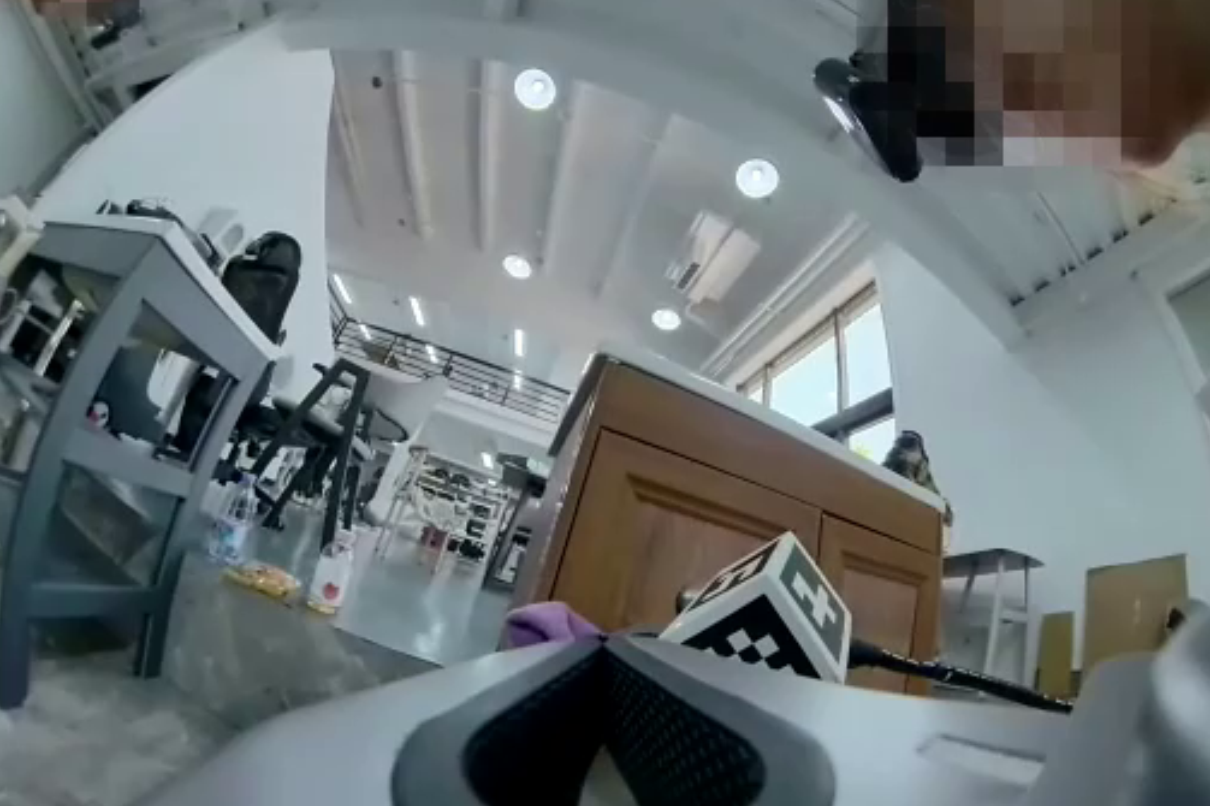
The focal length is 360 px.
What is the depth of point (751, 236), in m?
4.900
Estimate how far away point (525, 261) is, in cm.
626.6
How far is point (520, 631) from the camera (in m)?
0.242
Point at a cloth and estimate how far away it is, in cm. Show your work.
Pixel: (547, 621)
Opposite edges: (503, 629), (582, 618)
Size in the image = √((582 − 503)² + (629 − 618)²) = 80 px
Real size ≈ 5.8 cm
Distance from the camera = focal length × real size ÷ size in the image = 360 × 5.8 ÷ 80 = 26.1 cm
